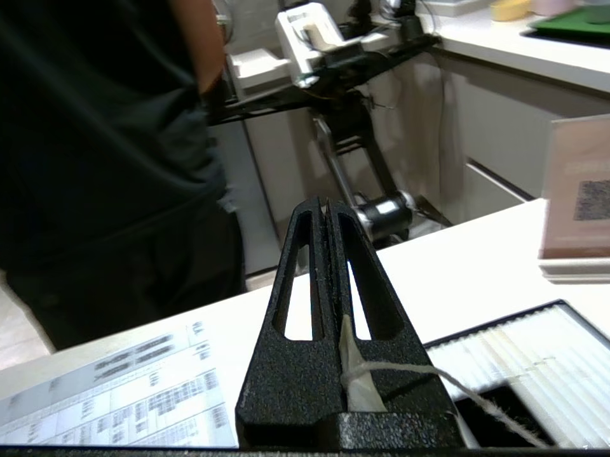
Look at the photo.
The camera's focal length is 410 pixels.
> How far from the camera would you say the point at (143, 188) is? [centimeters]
53.0 cm
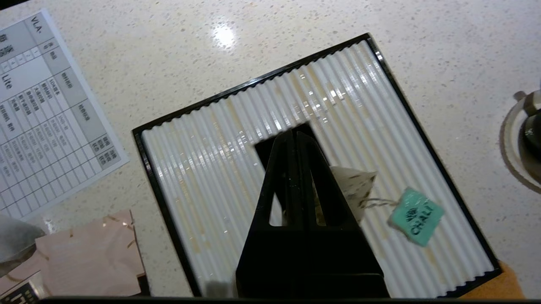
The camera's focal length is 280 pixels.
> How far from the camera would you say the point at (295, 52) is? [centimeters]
30.3 cm
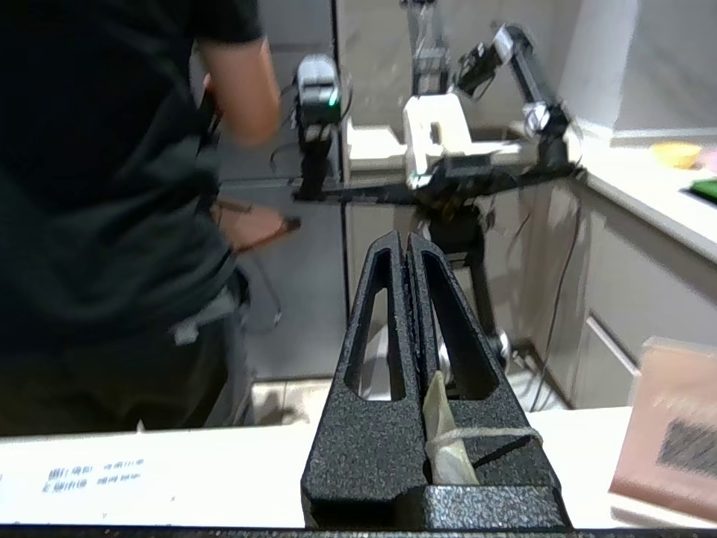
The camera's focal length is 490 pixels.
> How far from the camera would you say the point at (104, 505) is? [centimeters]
40.3 cm
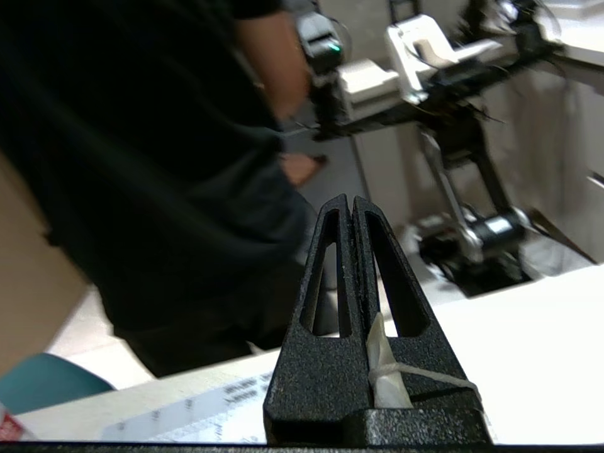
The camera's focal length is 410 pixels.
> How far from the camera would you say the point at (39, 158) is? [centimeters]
46.9 cm
